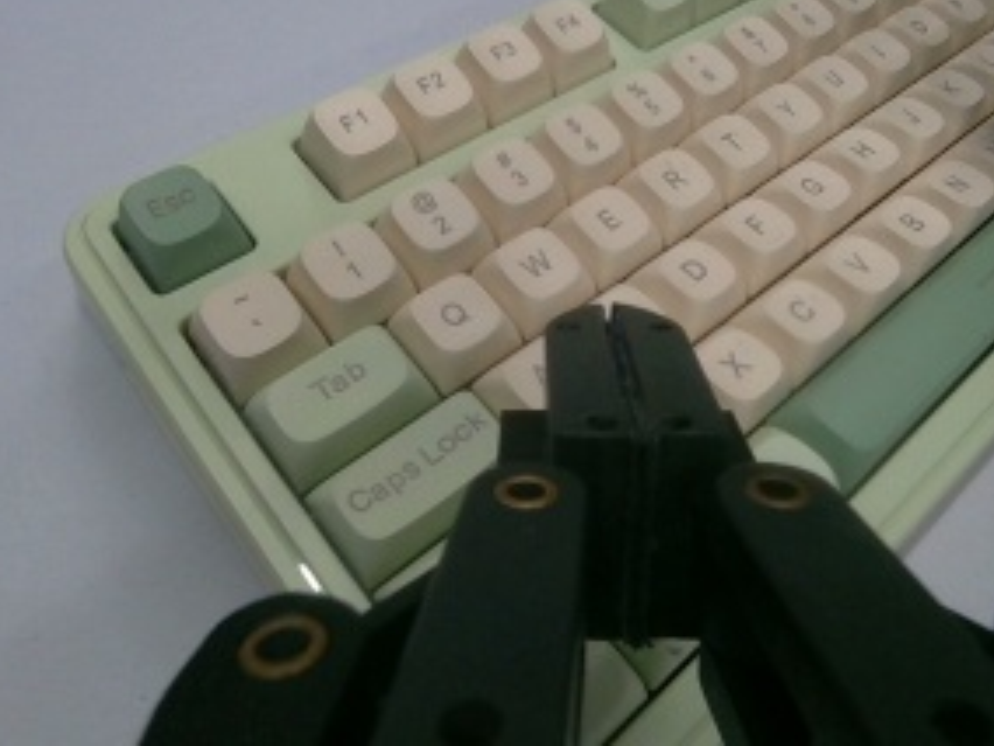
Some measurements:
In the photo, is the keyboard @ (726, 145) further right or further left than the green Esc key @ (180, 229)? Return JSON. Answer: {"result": "right"}
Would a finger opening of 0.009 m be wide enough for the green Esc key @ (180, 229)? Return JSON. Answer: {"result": false}
